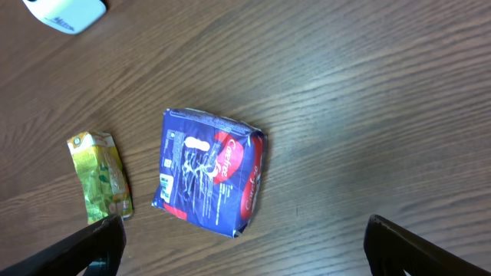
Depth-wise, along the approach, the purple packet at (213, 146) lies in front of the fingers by 17.0 cm.
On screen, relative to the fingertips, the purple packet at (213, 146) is higher.
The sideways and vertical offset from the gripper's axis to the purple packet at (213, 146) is 3.3 cm to the left and 5.0 cm down.
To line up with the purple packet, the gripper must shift left.
